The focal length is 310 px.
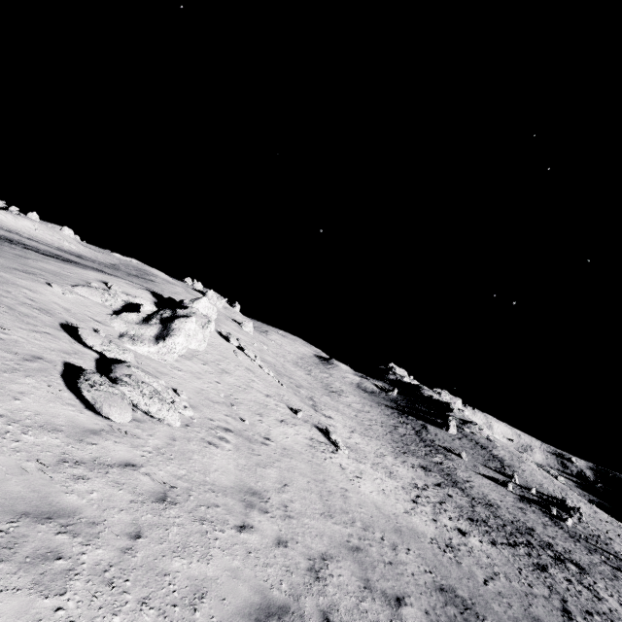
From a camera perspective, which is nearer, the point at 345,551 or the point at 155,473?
the point at 155,473

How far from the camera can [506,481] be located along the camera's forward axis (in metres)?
47.2

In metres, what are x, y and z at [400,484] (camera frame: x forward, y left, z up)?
(23.92, -6.91, -13.34)

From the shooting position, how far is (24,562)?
3.86 m

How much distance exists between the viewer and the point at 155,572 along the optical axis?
4.84 meters

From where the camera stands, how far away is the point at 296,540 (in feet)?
27.9

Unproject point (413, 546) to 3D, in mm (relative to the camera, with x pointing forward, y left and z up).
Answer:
(13609, -4487, -10313)

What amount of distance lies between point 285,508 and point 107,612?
6766 millimetres

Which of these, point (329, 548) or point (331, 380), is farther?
point (331, 380)

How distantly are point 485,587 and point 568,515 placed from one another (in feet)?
152

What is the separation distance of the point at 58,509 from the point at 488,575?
18915 millimetres

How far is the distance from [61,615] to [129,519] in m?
1.96

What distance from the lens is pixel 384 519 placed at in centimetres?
1480

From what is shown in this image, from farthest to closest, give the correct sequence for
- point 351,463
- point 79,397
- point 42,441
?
point 351,463 > point 79,397 > point 42,441

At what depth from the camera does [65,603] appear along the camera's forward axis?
147 inches

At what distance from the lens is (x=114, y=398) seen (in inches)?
316

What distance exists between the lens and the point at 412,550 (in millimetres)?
13125

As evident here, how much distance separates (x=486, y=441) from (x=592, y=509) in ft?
65.9

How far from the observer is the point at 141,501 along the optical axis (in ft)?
20.1

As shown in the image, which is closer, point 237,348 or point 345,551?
point 345,551

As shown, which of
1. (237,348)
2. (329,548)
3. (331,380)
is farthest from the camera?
(331,380)

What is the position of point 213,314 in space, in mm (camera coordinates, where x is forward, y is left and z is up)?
(22812, 7165, -250)

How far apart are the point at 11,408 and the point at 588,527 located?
64.9 metres
